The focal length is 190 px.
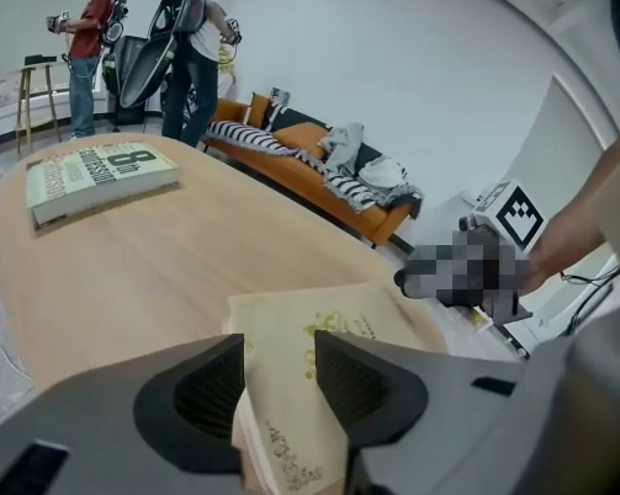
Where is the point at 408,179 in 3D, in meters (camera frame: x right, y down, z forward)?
(0.901, -0.603, 1.554)

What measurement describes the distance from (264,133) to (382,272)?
4.533 feet

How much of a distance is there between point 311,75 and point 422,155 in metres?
1.236

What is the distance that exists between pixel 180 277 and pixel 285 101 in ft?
6.511

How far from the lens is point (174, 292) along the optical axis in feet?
0.532

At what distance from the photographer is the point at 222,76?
132.4 cm

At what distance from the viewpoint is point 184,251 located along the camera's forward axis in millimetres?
201

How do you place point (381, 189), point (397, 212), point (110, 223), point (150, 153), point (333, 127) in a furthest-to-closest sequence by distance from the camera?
point (333, 127) > point (381, 189) > point (397, 212) > point (150, 153) > point (110, 223)

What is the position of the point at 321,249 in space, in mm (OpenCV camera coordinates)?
(21, 4, 348)

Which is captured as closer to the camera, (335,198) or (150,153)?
(150,153)

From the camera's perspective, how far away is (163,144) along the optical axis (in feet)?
1.222

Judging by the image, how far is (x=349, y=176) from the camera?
53.87 inches

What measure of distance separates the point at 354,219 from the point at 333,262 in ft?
3.087

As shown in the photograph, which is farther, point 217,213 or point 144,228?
point 217,213

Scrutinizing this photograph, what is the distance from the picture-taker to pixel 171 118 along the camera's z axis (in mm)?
874

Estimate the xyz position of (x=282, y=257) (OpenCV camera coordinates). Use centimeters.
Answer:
(-4.2, 1.7, 28.4)

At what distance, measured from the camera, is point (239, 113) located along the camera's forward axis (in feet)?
4.497

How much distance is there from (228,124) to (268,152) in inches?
17.97

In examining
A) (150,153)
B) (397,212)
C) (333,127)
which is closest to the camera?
(150,153)

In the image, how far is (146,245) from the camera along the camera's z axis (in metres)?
0.176

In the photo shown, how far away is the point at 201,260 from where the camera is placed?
20.7 cm

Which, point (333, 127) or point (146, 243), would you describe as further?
point (333, 127)

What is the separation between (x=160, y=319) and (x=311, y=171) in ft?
3.877
